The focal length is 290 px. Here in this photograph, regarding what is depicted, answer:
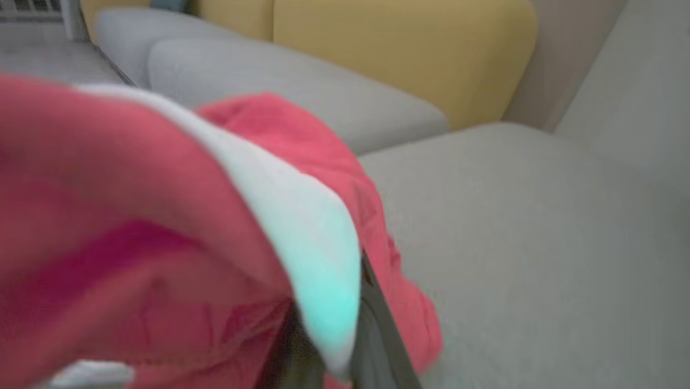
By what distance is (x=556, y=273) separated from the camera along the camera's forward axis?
0.925 ft

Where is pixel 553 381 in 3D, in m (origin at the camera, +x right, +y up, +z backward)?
(0.145, -0.130, -0.199)

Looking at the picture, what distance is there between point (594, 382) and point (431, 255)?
14.0 centimetres

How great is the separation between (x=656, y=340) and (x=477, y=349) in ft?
0.51

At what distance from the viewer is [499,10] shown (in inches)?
26.83

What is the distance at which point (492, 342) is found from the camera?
0.22m

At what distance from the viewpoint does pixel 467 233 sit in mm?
314

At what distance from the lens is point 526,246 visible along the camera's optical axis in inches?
12.26

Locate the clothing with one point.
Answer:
(140, 249)

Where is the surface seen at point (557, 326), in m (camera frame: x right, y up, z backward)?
(0.174, -0.108, -0.236)

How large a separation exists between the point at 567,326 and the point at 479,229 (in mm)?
116

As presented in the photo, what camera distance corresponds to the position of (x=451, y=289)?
0.816 ft

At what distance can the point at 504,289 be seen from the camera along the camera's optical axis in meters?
0.26

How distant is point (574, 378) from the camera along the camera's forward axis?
0.660ft
